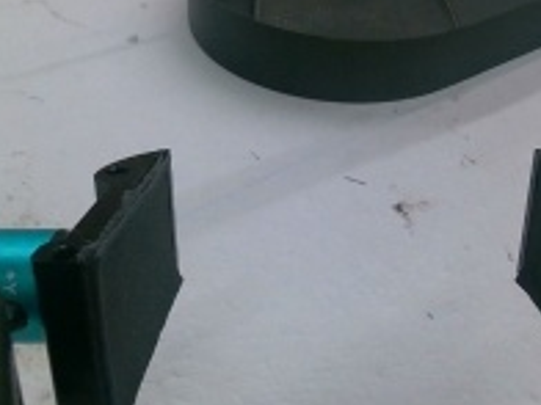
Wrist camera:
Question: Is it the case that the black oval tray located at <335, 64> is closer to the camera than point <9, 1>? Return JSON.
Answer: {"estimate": true}

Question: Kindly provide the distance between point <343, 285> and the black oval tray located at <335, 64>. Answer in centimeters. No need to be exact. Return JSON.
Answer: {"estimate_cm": 10}

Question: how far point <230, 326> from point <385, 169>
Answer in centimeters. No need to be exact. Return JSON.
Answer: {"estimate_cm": 9}

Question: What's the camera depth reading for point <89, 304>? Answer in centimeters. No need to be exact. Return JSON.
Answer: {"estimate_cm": 8}

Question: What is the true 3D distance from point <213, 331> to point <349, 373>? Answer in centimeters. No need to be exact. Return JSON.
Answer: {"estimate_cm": 4}

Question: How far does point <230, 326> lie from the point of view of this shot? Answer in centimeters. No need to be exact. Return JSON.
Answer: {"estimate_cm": 17}

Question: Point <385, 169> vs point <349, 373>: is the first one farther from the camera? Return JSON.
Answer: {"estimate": true}

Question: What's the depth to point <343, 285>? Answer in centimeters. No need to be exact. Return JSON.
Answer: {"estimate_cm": 19}

